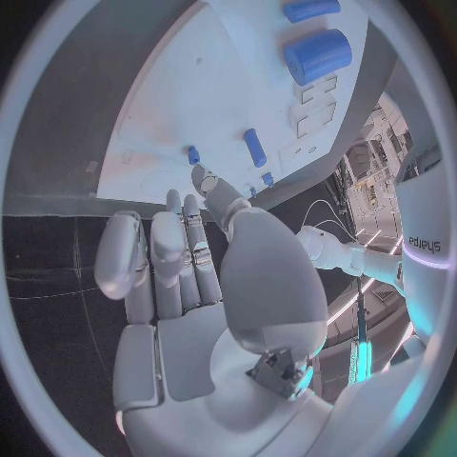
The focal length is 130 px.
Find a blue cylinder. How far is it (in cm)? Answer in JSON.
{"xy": [254, 147], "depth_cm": 13.8}
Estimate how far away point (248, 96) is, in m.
0.106
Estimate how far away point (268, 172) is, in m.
0.276
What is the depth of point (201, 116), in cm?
11.2
